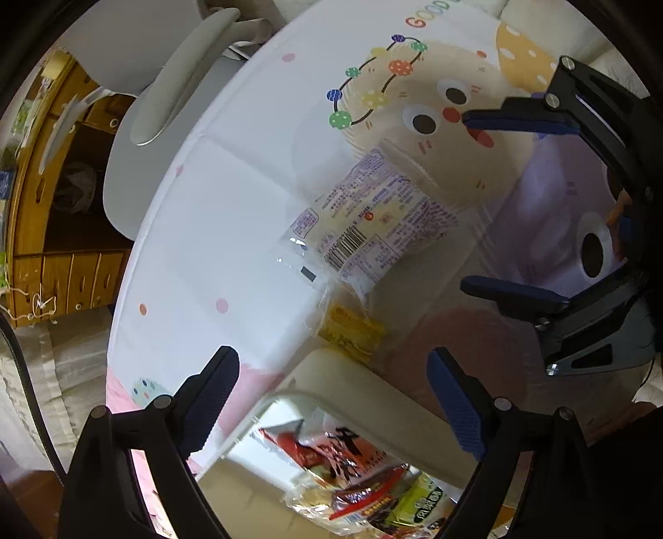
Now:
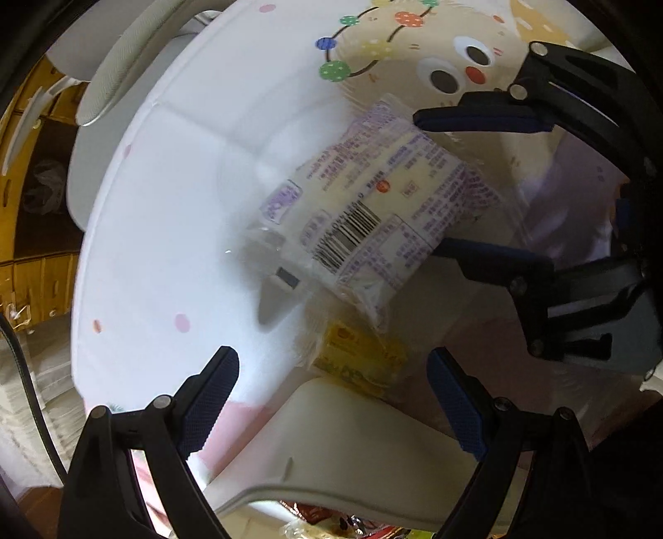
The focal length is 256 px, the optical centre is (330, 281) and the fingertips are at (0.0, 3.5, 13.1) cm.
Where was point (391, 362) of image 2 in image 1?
[373, 334]
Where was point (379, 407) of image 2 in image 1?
[367, 375]
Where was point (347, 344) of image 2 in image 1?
[342, 319]
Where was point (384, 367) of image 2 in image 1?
[368, 337]
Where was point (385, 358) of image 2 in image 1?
[369, 331]
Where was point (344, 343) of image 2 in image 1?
[340, 318]
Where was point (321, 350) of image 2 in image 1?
[324, 323]
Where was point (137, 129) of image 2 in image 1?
[186, 154]
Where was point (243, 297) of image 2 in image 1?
[274, 287]
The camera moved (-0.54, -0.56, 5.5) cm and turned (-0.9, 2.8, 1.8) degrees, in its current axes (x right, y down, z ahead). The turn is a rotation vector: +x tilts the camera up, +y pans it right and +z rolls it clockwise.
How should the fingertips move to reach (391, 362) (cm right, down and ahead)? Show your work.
Same point in image 1: (373, 334)
Lens distortion: small
With the camera's turn undone = (373, 334) rotated by (0.9, -2.8, -1.8) degrees = (362, 328)
Disparity in y = 328 - 362 = -34 px
Pixels from centre = 328 - 281 = 47 px
Depth = (focal length * move down - pixels from centre * move ahead) / disparity = (256 * (-0.56) - 47 * 5.5) / (-34) = (-143.36 - 258.5) / (-34) = -401.86 / (-34) = 11.8 cm
Right of the camera: about 3.0 cm
Down from the camera: about 4.0 cm
From the fingertips = (right, down, depth) - fingertips = (3.0, 4.0, 11.8) - (0.0, 3.5, 13.1) = (3.0, 0.5, -1.3) cm
Between the fingers? maybe
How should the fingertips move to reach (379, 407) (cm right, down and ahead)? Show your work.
Same point in image 1: (367, 375)
Lens distortion: too large to triangulate
Depth: about 12.2 cm
Right of the camera: about 2.6 cm
Down from the camera: about 6.7 cm
From the fingertips = (right, down, depth) - fingertips = (2.6, 6.7, 12.2) - (0.0, 3.5, 13.1) = (2.6, 3.2, -0.9) cm
Between the fingers? no
